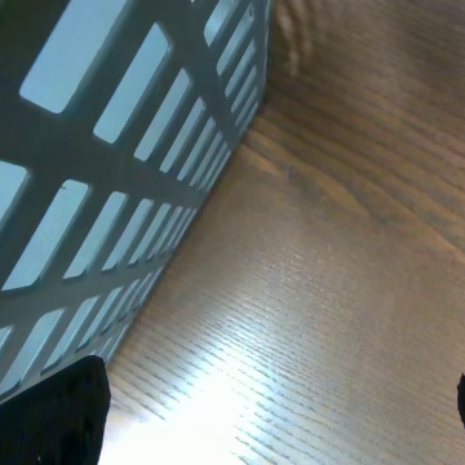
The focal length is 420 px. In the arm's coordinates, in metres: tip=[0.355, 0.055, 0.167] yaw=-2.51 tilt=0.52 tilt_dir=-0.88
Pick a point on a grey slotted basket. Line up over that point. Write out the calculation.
Grey slotted basket: at (35, 189)
Where the gripper would land: (285, 304)
Error right in the picture ≈ -0.043 m
Error up in the picture ≈ 0.040 m
Picture right, in the arm's axes = (cos(yaw), sin(yaw)) = (cos(-2.51), sin(-2.51)) = (-0.807, -0.590)
Picture up, in the arm's axes = (-sin(yaw), cos(yaw)) = (0.590, -0.807)
Move = error right * picture right + error up * picture up = -0.043 * (-0.807, -0.590) + 0.040 * (0.590, -0.807) = (0.058, -0.007) m
Target = tip + move = (0.355, 0.055) + (0.058, -0.007) = (0.413, 0.048) m
Distance to move = sqrt(0.058^2 + (-0.007)^2) = 0.058 m
Lined up already (within 0.02 m)? 0.058 >= 0.02, so no
